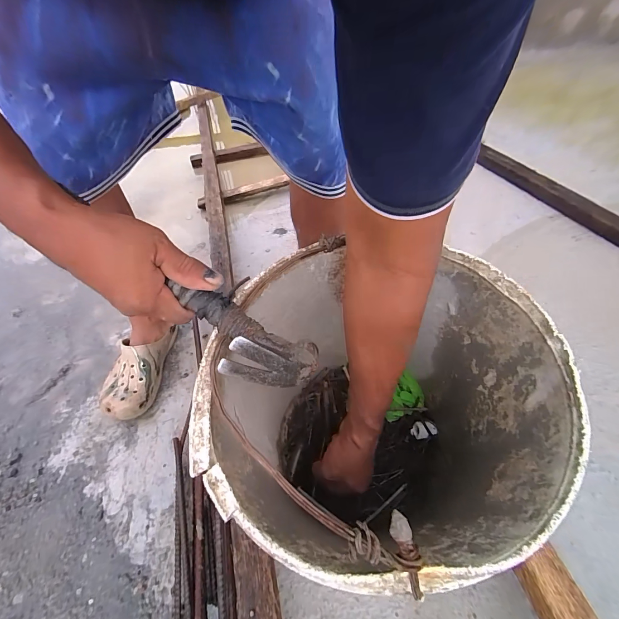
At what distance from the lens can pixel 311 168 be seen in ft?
1.45

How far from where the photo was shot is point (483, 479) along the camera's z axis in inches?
14.89

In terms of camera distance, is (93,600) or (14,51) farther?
(93,600)

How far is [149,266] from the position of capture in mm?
252

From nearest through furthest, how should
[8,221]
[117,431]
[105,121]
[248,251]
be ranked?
[8,221] < [105,121] < [117,431] < [248,251]

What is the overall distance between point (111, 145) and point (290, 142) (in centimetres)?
27.5

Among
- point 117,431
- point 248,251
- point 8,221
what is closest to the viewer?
point 8,221

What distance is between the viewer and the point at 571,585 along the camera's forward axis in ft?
1.27

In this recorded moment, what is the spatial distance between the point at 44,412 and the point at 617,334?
4.862ft

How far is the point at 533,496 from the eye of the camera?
0.812 ft

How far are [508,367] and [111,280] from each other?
38.6 cm

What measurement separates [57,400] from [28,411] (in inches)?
2.43

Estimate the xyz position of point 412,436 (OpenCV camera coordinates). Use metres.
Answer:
(0.170, 0.209, 0.525)

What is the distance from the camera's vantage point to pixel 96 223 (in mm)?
239

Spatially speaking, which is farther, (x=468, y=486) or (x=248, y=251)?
(x=248, y=251)

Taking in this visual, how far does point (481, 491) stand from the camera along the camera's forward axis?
0.38m

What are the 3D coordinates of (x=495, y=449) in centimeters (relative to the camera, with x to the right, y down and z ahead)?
(20.8, 15.6, 35.6)

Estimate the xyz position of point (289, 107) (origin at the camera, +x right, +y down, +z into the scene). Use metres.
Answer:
(-0.025, -0.251, 0.395)

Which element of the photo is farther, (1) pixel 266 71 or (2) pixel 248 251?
(2) pixel 248 251

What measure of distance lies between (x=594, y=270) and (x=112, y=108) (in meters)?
1.19

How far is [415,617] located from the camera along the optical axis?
44.0 cm

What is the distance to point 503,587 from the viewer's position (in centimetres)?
45.2

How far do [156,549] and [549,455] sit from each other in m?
0.57
